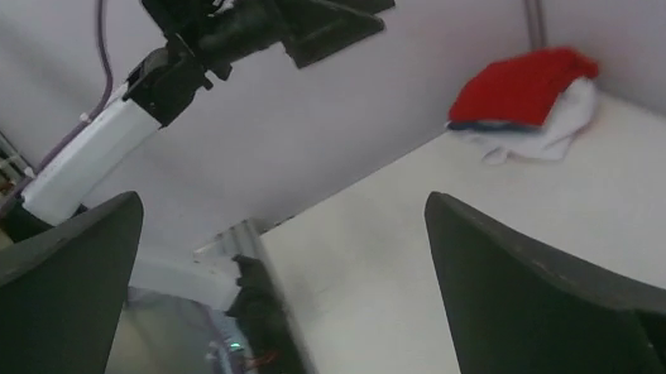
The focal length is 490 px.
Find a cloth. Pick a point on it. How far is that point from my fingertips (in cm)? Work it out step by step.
Where the fingertips would meet: pixel (281, 202), depth ≈ 14.9 cm
Cloth: pixel (516, 92), depth ≈ 85.8 cm
Forward = object depth - fingertip depth = 85.8 - 14.9 = 70.9 cm
Right of the fingertips ≈ 40.4 cm
Down from the fingertips ≈ -10.8 cm
Distance = √(forward² + right² + down²) = √(70.9² + 40.4² + (-10.8)²) = 82.3 cm
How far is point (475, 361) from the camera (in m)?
0.112
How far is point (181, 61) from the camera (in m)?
0.516
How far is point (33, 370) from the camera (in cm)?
8.7
